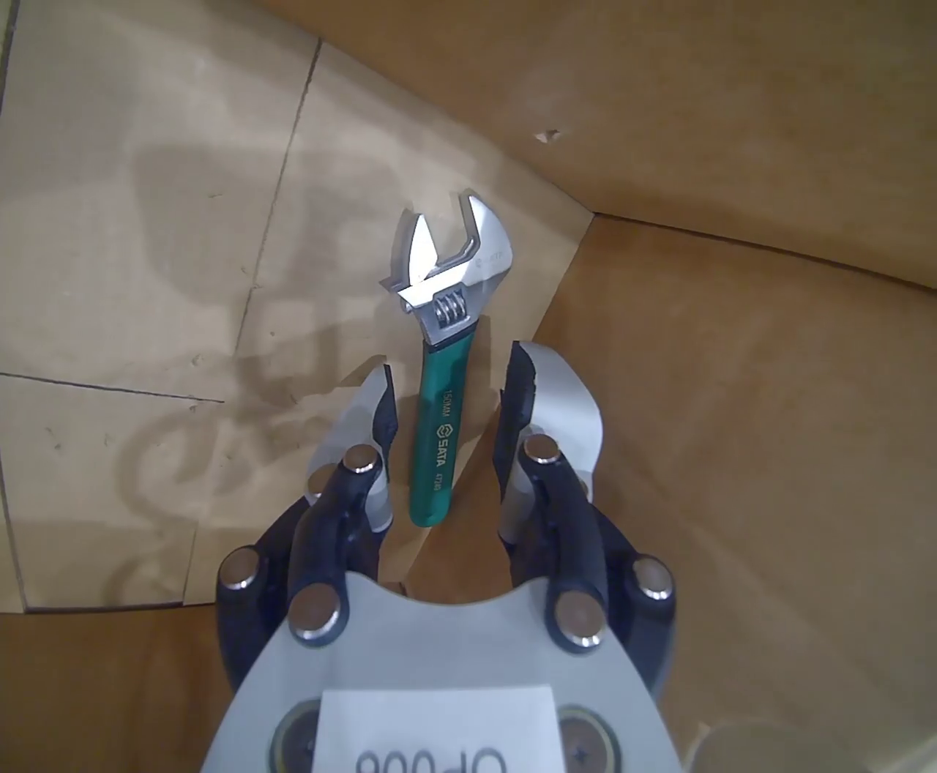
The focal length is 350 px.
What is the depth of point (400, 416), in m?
0.147
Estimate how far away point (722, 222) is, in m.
0.085
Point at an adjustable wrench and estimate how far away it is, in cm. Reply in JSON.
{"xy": [447, 293], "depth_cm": 11.8}
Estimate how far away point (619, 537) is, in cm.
7.6
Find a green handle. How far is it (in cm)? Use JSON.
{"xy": [443, 366], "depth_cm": 13.0}
